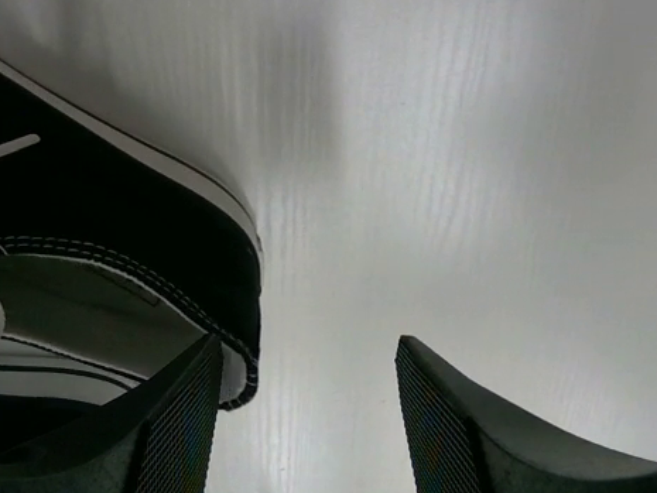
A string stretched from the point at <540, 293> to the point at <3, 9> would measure 9.3 inches.
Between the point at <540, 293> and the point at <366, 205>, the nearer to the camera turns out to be the point at <366, 205>.
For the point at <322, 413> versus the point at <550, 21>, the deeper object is the point at <322, 413>.
